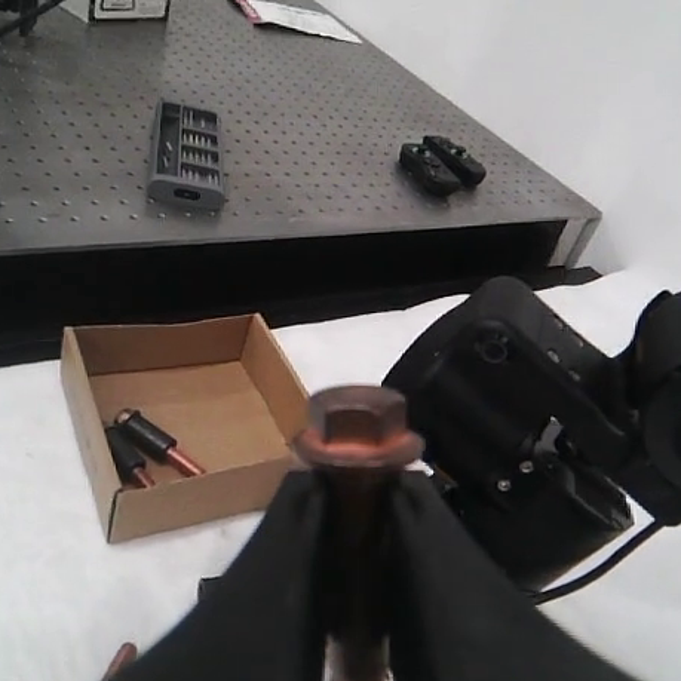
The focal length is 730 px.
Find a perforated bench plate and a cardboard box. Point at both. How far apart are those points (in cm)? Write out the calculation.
Perforated bench plate: pixel (318, 120), depth ≈ 96.5 cm
Cardboard box: pixel (199, 503), depth ≈ 46.0 cm
Gap in the image plane ≈ 38.4 cm
Depth gap = 96.5 - 46.0 = 50.5 cm
Total distance = sqrt(gap in the image plane^2 + depth gap^2) = sqrt(38.4^2 + 50.5^2) = 63.4 cm
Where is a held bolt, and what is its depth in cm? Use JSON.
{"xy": [356, 447], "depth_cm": 10.7}
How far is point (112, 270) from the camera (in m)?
0.61
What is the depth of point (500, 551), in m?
0.29
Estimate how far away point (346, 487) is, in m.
0.10
